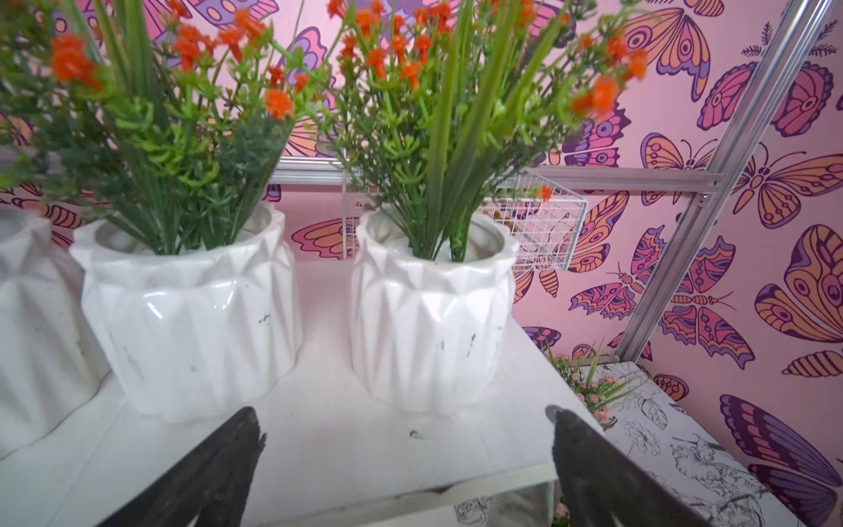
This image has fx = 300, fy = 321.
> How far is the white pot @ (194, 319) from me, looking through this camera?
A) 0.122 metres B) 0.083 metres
A)
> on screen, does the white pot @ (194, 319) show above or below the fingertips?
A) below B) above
B)
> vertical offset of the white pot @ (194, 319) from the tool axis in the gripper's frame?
up 0.012 metres
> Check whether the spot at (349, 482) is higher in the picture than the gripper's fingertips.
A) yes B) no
B)
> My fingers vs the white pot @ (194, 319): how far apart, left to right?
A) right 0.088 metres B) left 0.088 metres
B)
